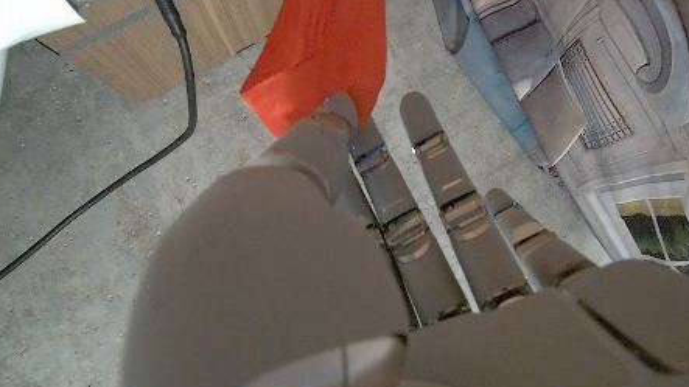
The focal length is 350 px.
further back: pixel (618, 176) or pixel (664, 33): Pixel (618, 176).
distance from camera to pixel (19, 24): 27.7 centimetres.
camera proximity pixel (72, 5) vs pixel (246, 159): Pixel (72, 5).
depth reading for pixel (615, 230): 70.5 centimetres.
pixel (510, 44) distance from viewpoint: 74.6 centimetres.
